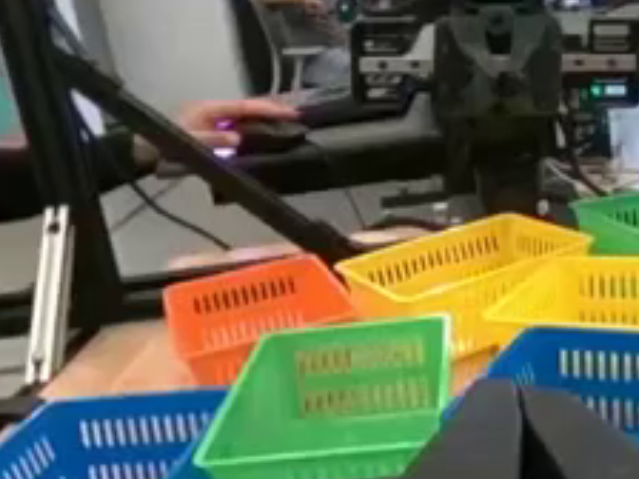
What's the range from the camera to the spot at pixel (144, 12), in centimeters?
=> 455 centimetres
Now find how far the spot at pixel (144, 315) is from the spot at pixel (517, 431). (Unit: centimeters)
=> 74 centimetres
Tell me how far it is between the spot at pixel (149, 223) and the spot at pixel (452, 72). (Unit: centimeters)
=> 46 centimetres
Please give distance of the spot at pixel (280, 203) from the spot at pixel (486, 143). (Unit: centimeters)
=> 17 centimetres
